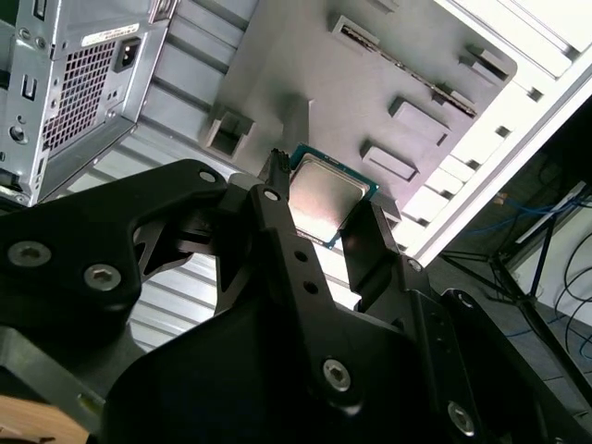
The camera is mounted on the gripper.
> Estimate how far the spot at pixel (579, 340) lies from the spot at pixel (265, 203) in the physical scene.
Best guess: 216.6 cm.
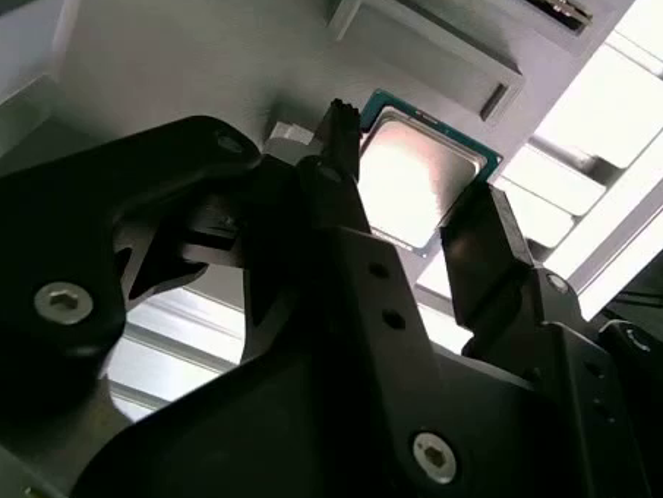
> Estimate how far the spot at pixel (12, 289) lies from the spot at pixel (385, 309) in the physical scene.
Best guess: 4.7 cm.
